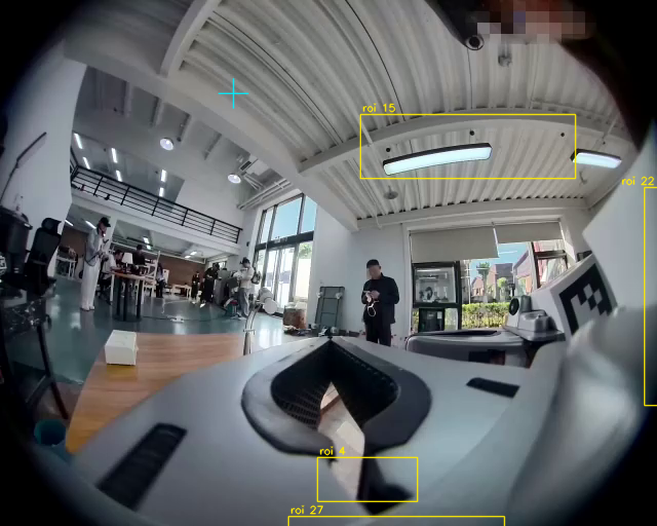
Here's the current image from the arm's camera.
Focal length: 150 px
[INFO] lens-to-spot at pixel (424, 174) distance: 1.89 m
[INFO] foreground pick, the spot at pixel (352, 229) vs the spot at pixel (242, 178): The spot at pixel (352, 229)
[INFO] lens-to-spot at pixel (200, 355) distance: 0.67 m
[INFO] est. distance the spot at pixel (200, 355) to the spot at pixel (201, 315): 3.71 m
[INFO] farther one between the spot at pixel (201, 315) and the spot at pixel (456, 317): The spot at pixel (201, 315)
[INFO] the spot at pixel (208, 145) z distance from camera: 4.35 m
